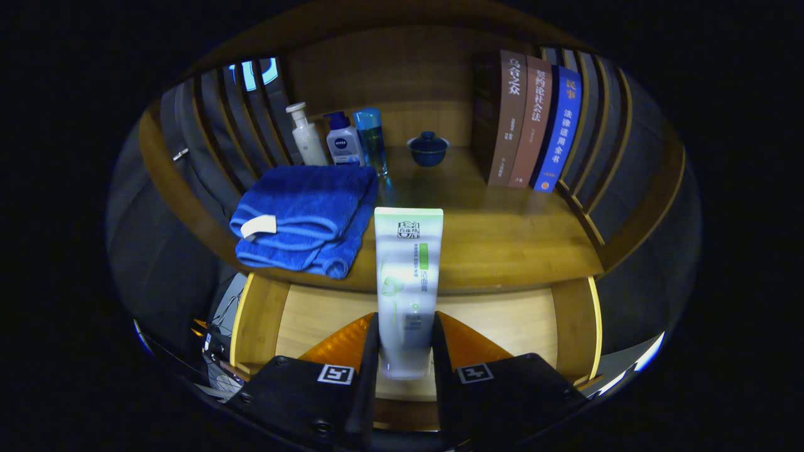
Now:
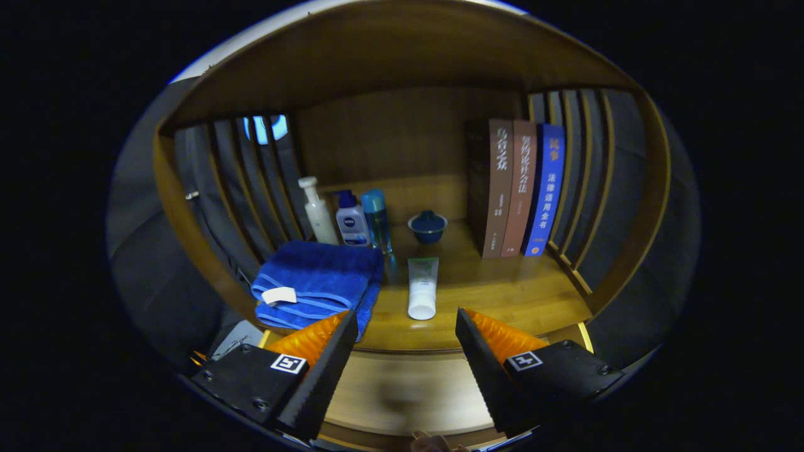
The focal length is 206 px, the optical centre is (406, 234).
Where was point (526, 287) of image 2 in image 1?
[536, 223]
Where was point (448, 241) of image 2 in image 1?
[451, 165]
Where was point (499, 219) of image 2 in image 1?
[509, 143]
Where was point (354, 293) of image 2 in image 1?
[341, 214]
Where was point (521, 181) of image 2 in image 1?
[534, 109]
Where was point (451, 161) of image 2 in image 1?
[457, 88]
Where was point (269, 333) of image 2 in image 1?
[252, 276]
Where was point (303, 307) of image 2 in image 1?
[284, 237]
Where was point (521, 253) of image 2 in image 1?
[529, 185]
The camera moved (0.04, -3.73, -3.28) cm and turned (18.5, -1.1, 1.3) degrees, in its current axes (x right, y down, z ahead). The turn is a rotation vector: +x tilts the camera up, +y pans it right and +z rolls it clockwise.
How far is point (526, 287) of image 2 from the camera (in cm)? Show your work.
In image 1: (536, 223)
Lens distortion: too large to triangulate
Depth by eye ≈ 27.0 cm
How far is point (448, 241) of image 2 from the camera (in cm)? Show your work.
In image 1: (451, 165)
Lens distortion: too large to triangulate
Depth by eye ≈ 40.6 cm
